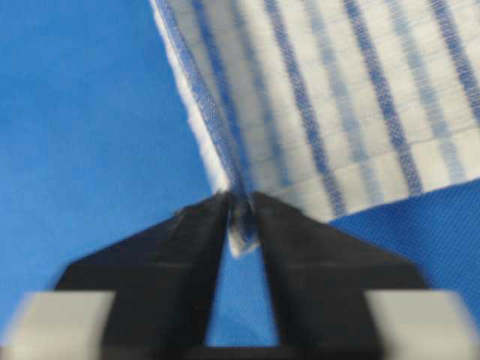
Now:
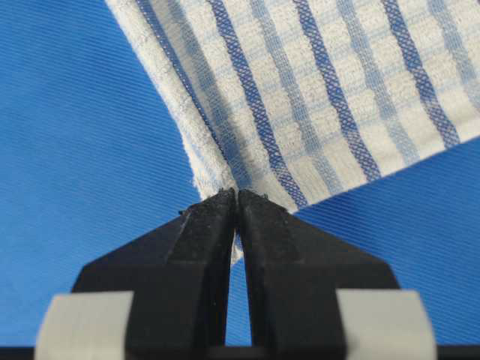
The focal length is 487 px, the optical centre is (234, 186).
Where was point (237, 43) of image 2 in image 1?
[284, 33]
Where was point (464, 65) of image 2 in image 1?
out of view
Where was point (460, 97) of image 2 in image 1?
out of view
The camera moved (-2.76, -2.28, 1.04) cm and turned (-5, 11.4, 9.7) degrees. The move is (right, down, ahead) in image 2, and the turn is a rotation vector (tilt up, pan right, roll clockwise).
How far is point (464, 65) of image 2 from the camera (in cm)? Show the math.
Match in image 1: out of view, so can't triangulate
Depth ≈ 16.8 cm
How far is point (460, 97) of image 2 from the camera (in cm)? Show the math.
Match in image 1: out of view, so can't triangulate
Depth ≈ 17.0 cm
